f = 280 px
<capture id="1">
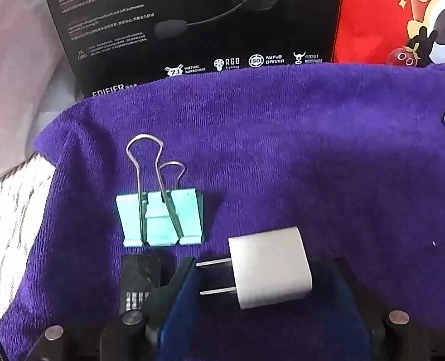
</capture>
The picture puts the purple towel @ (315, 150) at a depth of 16 cm.
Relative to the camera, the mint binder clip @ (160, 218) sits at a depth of 13 cm.
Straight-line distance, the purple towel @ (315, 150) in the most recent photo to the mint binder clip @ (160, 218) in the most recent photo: 10 cm.
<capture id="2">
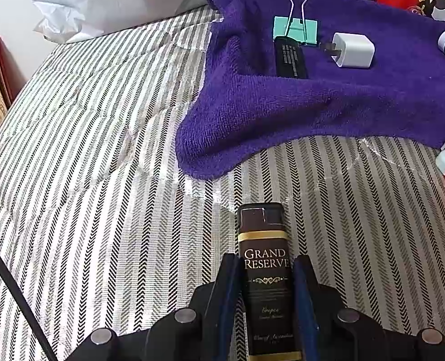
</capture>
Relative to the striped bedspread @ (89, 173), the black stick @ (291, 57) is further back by 3 cm.
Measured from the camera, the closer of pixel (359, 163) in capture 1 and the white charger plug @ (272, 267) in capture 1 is the white charger plug @ (272, 267) in capture 1.
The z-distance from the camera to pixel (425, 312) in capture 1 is 10 cm.
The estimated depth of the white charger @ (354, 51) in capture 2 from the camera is 19 cm.
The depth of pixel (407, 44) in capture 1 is 16 cm.
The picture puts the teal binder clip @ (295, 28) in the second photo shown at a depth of 23 cm.
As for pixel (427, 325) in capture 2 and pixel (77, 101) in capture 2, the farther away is pixel (77, 101) in capture 2.
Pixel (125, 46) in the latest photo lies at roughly 26 cm from the camera.
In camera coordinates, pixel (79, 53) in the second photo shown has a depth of 27 cm.
